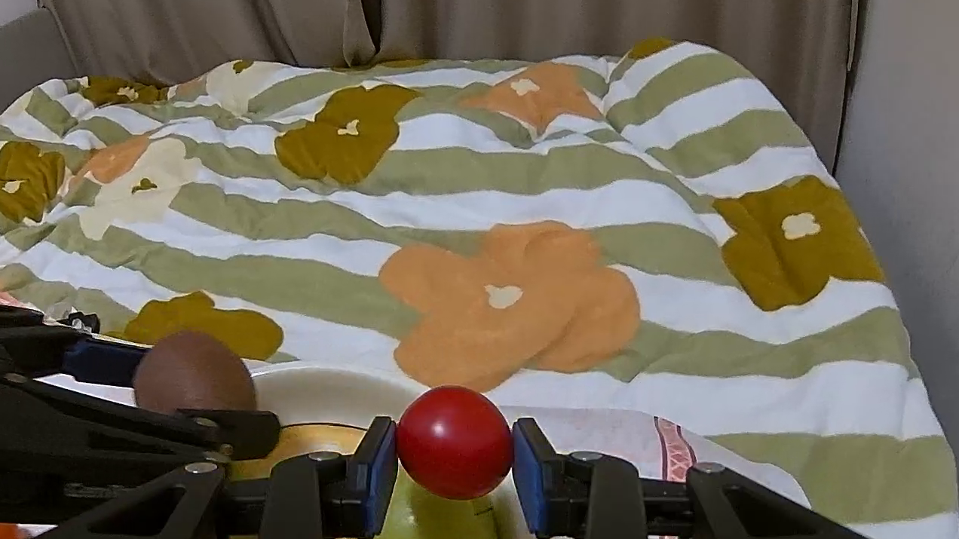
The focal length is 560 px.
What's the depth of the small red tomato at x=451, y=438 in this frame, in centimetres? Around 13.3 centimetres
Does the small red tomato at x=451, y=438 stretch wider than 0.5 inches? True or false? True
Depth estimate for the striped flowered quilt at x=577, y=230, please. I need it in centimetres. Around 64.4 centimetres
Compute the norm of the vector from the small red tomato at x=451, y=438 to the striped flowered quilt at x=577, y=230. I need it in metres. Around 0.545 metres
